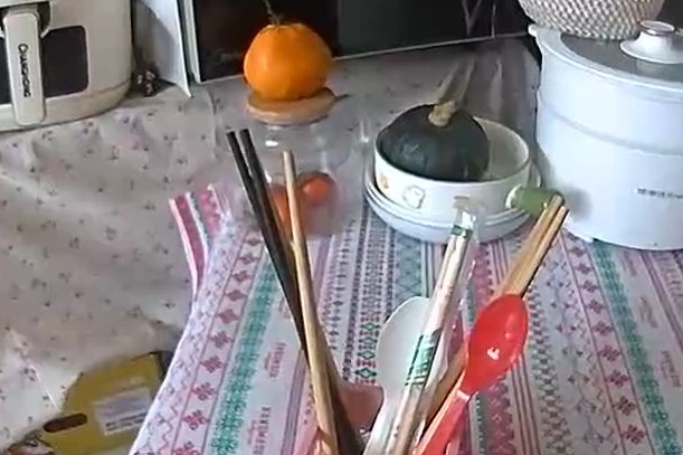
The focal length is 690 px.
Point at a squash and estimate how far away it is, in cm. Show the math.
Location: (440, 142)
Endpoints: (377, 140), (487, 140)
Span in the image = 487 − 377 = 110 px
Physical span ≈ 10.5 cm
Depth = focal length × physical span / span in the image = 690 × 10.5 / 110 = 65.9 cm
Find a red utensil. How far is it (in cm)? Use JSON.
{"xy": [496, 339], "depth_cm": 31.8}
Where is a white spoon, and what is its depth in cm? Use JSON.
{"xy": [397, 339], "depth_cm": 35.4}
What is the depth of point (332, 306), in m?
0.576
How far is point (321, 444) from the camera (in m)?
0.343
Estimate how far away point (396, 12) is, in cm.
76.1
